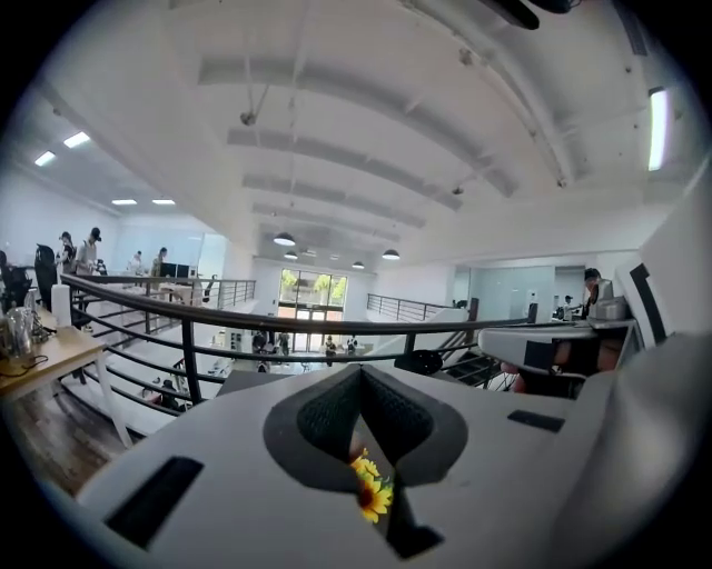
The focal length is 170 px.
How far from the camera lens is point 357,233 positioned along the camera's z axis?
19.033ft

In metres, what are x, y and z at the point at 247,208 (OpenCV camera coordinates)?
(-3.241, -2.194, 4.152)

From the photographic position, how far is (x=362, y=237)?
611.4 centimetres

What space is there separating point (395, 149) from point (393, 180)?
76.6 cm

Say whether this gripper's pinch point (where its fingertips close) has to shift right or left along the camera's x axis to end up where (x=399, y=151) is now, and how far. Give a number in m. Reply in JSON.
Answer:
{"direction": "right", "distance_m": 0.764}

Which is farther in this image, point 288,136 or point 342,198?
point 342,198

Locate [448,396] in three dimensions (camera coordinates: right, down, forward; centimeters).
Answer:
(4.4, 5.5, 6.6)

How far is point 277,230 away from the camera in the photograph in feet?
18.40

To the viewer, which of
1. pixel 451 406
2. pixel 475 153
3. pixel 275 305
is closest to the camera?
pixel 451 406

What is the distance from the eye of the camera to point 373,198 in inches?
166.24

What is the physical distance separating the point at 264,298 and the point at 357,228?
455.8 centimetres

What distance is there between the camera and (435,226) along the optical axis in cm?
496.4

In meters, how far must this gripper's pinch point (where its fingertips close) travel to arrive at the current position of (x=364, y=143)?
3.52

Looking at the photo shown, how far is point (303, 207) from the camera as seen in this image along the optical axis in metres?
4.50

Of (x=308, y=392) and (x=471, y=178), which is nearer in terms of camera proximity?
(x=308, y=392)

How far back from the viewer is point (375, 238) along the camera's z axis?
6082mm

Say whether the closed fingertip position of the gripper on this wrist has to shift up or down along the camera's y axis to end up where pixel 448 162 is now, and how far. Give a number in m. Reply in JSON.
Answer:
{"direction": "up", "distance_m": 2.396}

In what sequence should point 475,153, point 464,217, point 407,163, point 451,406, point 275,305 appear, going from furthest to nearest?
1. point 275,305
2. point 464,217
3. point 407,163
4. point 475,153
5. point 451,406

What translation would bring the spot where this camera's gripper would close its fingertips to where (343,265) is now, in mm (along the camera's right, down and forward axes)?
(-675, -848, 7163)

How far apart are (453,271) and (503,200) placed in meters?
2.40

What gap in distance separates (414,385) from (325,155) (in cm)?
366.5

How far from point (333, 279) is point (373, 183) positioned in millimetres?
4460

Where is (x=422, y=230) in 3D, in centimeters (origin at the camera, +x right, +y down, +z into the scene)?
(217.6, -180.3, 539.9)

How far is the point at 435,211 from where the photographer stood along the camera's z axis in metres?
4.47

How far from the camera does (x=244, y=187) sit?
3.45 meters

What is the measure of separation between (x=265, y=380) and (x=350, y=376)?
861 mm

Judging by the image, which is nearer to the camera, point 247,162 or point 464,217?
point 247,162
